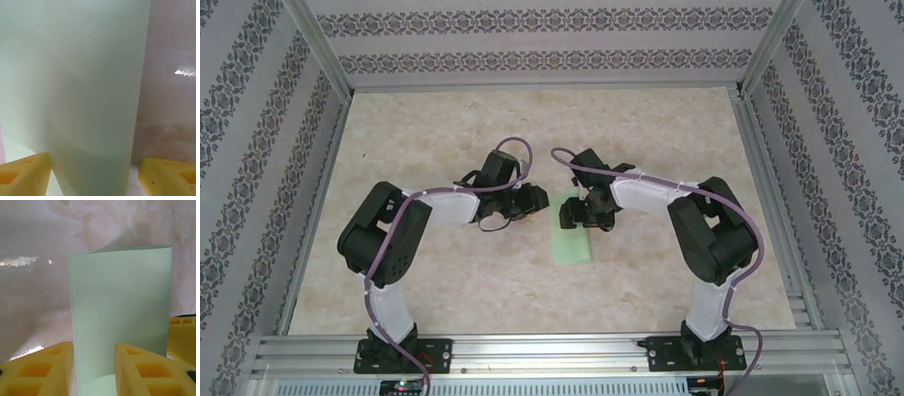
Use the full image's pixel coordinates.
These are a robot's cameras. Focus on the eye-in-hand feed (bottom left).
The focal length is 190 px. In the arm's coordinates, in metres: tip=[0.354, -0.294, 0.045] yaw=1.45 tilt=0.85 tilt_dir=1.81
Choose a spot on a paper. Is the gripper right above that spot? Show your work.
Paper: pixel (119, 300)
Spot straight below the gripper: (60, 333)
Offset right in the image: about 0.032 m
Offset up in the image: about 0.019 m
Image right, in the arm's axes = (cos(yaw), sin(yaw)) = (cos(1.45), sin(1.45)) = (0.121, 0.993)
Image up, in the arm's axes = (-sin(yaw), cos(yaw)) = (-0.993, 0.121)
Move = offset right * image right + offset up * image up = 0.032 * (0.121, 0.993) + 0.019 * (-0.993, 0.121) = (-0.015, 0.034) m
Goal = tip + move = (0.354, -0.294) + (-0.015, 0.034) = (0.339, -0.260) m
Length of the move = sqrt((-0.015)^2 + 0.034^2) = 0.037 m
Lined up (within 0.02 m)? 0.037 >= 0.02, so no
